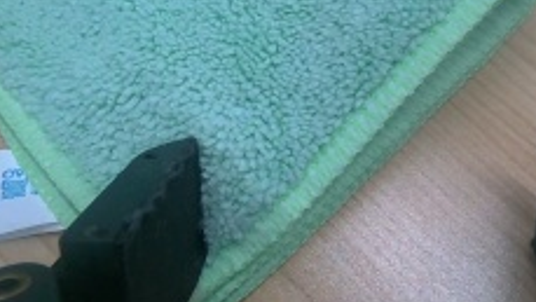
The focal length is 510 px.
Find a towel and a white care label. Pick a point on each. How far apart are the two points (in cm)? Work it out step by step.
Towel: pixel (256, 8), depth ≈ 10.0 cm
White care label: pixel (5, 209), depth ≈ 10.7 cm
Gap across the image ≈ 6.7 cm
Depth gap = 10.7 - 10.0 = 0.7 cm
Straight-line distance = sqrt(gap across the image^2 + depth gap^2) = sqrt(6.7^2 + 0.7^2) = 6.7 cm
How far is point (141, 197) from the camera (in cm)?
7.1
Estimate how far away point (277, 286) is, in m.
0.10
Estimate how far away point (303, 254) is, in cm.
10.5
